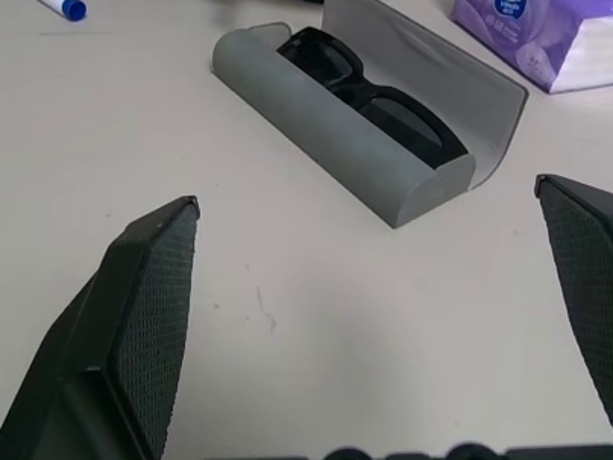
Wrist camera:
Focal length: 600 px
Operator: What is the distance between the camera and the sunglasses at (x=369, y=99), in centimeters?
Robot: It's roughly 31.1cm from the lens.
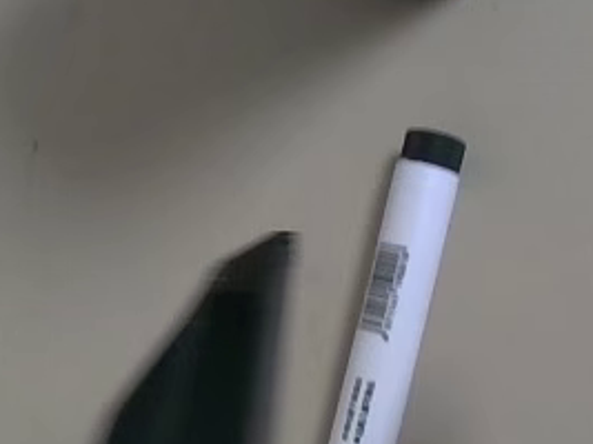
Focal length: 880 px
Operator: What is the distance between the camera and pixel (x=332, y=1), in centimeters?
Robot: It's roughly 20.7cm from the lens.
